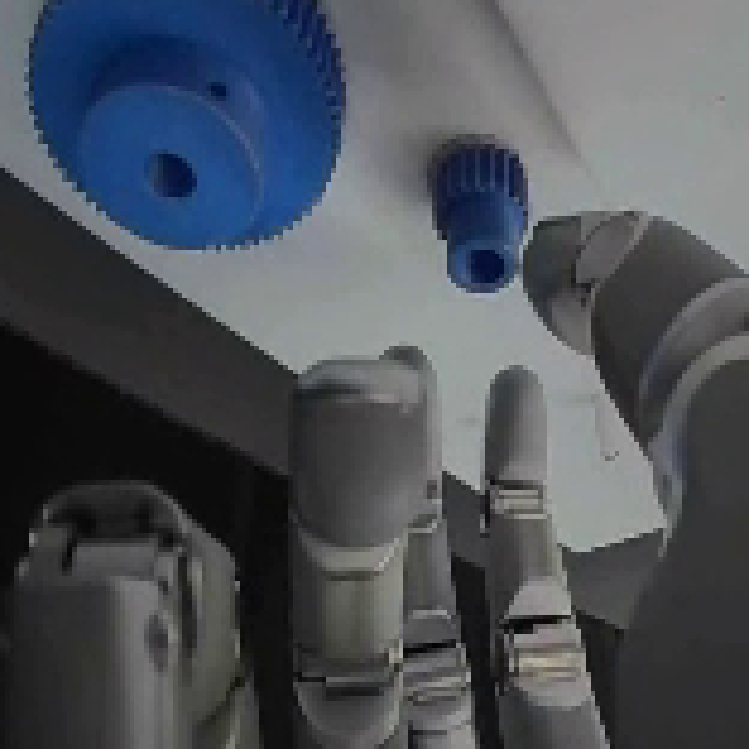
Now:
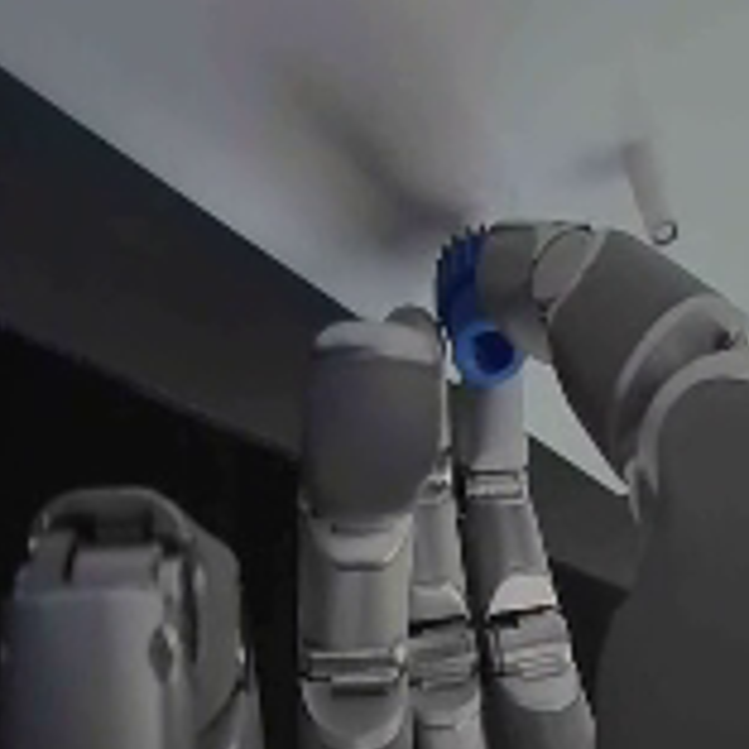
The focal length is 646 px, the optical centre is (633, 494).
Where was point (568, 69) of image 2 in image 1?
[558, 364]
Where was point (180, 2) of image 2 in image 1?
[342, 322]
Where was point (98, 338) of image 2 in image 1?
[236, 442]
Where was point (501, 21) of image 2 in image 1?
[522, 346]
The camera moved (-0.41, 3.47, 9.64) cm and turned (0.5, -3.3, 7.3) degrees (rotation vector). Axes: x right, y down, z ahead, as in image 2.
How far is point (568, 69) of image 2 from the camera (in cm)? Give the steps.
Match in image 1: (558, 364)
Lens distortion: too large to triangulate
Depth ~ 11.1 cm
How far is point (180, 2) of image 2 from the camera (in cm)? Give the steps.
Match in image 1: (342, 322)
Lens distortion: too large to triangulate
Depth ~ 7.5 cm
